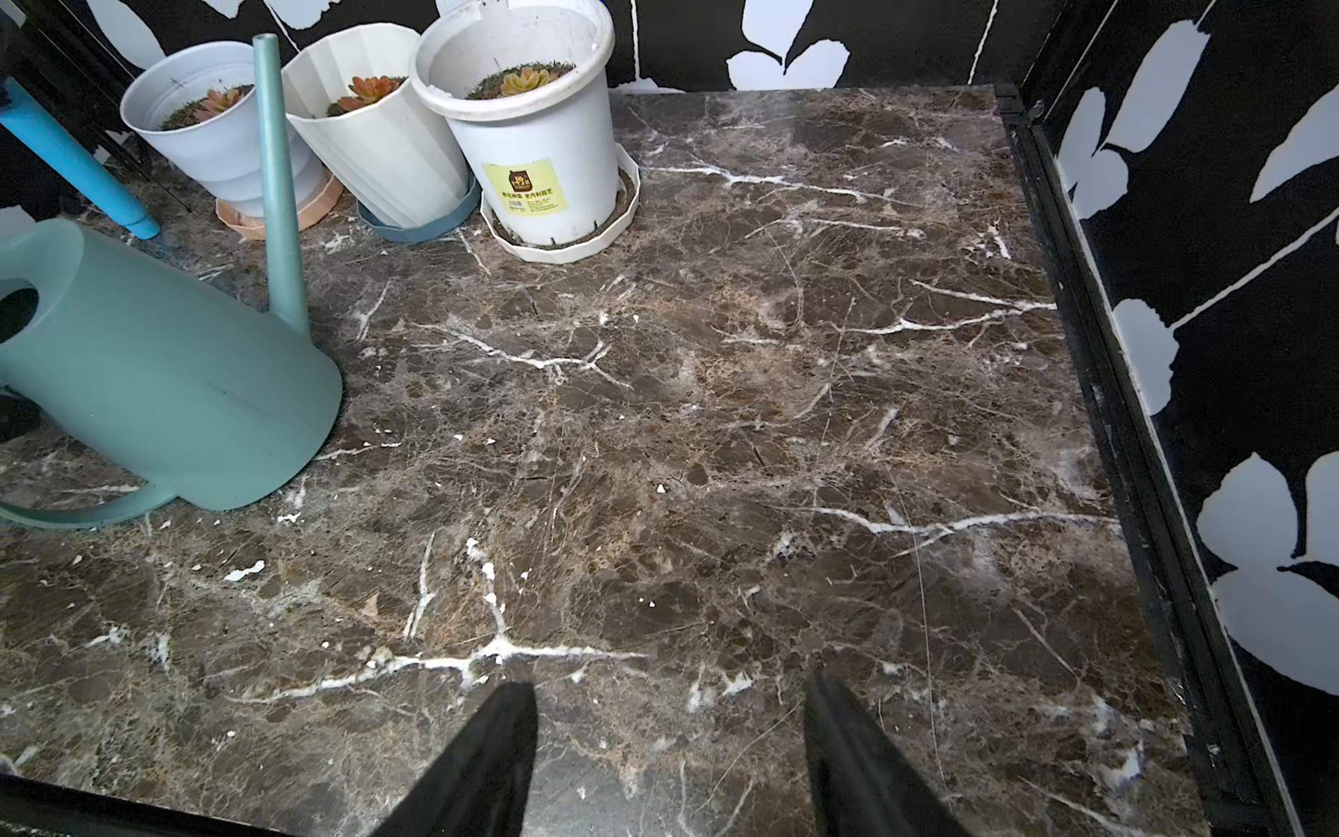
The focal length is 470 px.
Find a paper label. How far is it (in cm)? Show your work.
Location: (527, 184)
Opposite edges: (495, 190), (560, 186)
Apparent size = √((560 − 495)² + (190 − 186)²) = 65 px
Real size ≈ 5.9 cm
Distance from the camera = focal length × real size / apparent size = 470 × 5.9 / 65 = 42.7 cm
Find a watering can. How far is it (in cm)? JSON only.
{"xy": [192, 385], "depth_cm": 30.9}
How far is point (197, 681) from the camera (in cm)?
32.9
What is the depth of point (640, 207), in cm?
49.3
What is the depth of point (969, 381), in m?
0.377
